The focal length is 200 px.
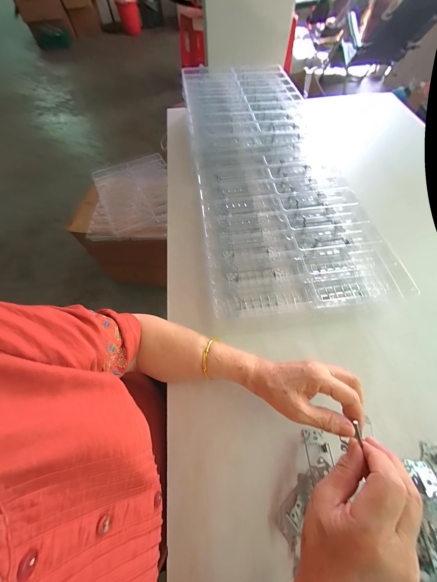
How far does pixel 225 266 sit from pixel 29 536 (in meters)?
0.364

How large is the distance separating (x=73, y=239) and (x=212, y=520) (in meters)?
1.767

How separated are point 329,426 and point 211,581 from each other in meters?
0.257

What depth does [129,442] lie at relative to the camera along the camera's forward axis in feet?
0.696

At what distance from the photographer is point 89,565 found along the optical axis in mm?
166

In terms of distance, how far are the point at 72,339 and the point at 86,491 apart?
0.452 ft

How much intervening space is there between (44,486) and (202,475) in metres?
0.228

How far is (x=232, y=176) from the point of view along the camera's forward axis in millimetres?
502

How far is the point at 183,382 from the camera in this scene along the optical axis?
35.1 centimetres

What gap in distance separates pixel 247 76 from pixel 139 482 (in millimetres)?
965

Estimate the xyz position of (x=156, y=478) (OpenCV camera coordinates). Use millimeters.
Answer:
(-72, 220, 238)

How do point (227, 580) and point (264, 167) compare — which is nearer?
point (227, 580)

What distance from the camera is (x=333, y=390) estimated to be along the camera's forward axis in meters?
0.244

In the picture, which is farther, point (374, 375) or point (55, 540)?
point (374, 375)

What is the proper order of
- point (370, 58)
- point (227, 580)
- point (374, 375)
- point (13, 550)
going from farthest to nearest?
point (370, 58), point (374, 375), point (227, 580), point (13, 550)

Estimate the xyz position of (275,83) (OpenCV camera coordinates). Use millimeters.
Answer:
(173, -625, 613)

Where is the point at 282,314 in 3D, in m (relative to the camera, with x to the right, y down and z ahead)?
(0.120, 0.044, 0.384)

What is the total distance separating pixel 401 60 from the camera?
1638 millimetres

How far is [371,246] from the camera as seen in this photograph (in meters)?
0.400

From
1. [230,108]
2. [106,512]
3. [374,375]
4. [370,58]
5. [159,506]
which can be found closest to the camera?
[106,512]

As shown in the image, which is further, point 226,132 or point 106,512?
point 226,132

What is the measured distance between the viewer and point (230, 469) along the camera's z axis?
0.309 meters

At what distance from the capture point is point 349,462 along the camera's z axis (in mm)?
210
